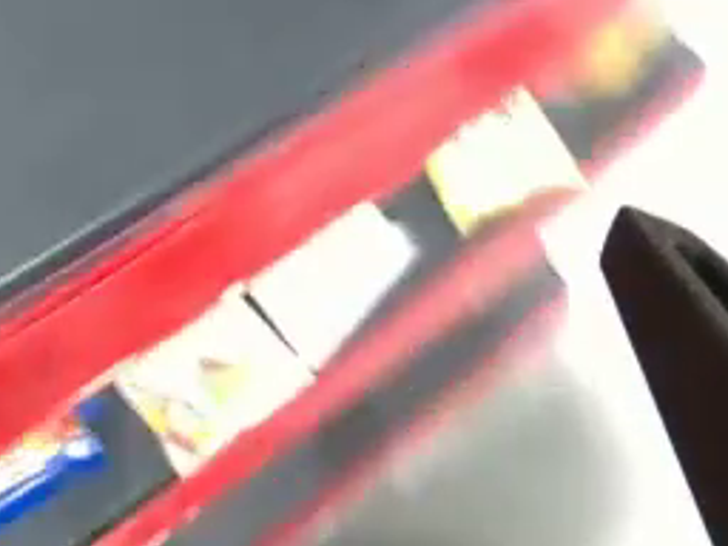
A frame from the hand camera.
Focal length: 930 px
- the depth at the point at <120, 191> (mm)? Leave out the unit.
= 256
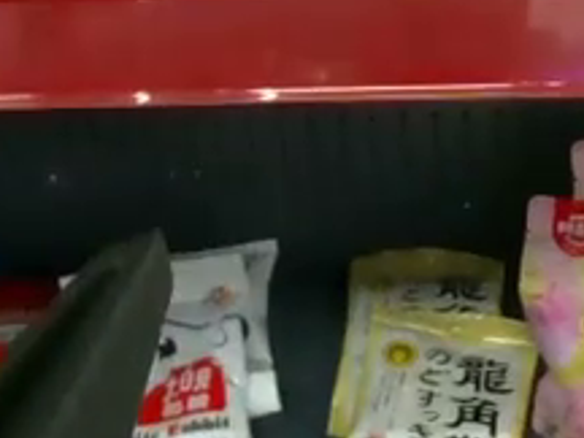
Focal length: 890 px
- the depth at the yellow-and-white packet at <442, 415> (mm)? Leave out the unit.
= 629
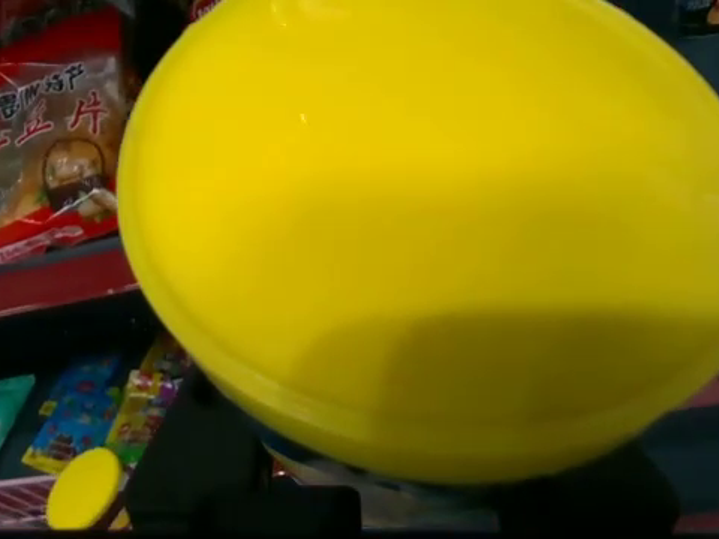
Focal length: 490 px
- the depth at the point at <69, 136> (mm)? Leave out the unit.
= 465
